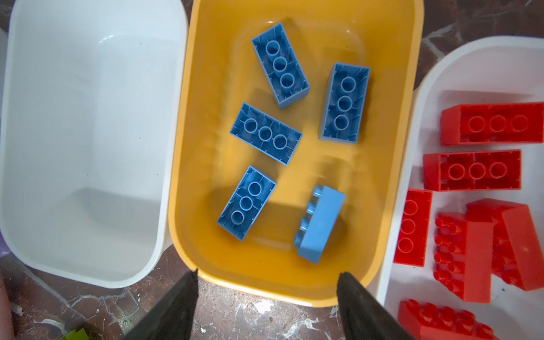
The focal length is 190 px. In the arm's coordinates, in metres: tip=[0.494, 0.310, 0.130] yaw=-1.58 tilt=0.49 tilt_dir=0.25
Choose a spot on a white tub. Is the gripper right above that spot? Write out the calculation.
White tub: pixel (485, 67)
Spot straight below the gripper: (277, 222)
Offset right in the picture ≈ 0.156 m
Offset up in the picture ≈ 0.121 m
Picture right, in the arm's axes = (cos(yaw), sin(yaw)) = (cos(-1.58), sin(-1.58)) = (-0.009, -1.000)
Picture up, in the arm's axes = (-sin(yaw), cos(yaw)) = (1.000, -0.009)
Move = offset right * picture right + offset up * picture up = 0.156 * (-0.009, -1.000) + 0.121 * (1.000, -0.009) = (0.120, -0.157) m
Target = tip + move = (0.494, 0.310) + (0.120, -0.157) = (0.614, 0.153) m
Distance to move = sqrt(0.120^2 + (-0.157)^2) = 0.198 m
Lined up (within 0.02 m)? 0.198 >= 0.02, so no
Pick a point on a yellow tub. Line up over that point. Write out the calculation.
Yellow tub: pixel (220, 74)
Spot straight below the gripper: (277, 222)
Offset right in the picture ≈ -0.054 m
Offset up in the picture ≈ 0.142 m
Picture right, in the arm's axes = (cos(yaw), sin(yaw)) = (cos(-1.58), sin(-1.58)) = (-0.009, -1.000)
Picture up, in the arm's axes = (-sin(yaw), cos(yaw)) = (1.000, -0.009)
Move = offset right * picture right + offset up * picture up = -0.054 * (-0.009, -1.000) + 0.142 * (1.000, -0.009) = (0.142, 0.053) m
Target = tip + move = (0.494, 0.310) + (0.142, 0.053) = (0.636, 0.363) m
Distance to move = sqrt(0.142^2 + 0.053^2) = 0.152 m
Lined up before moving (within 0.02 m)? 0.152 >= 0.02, so no
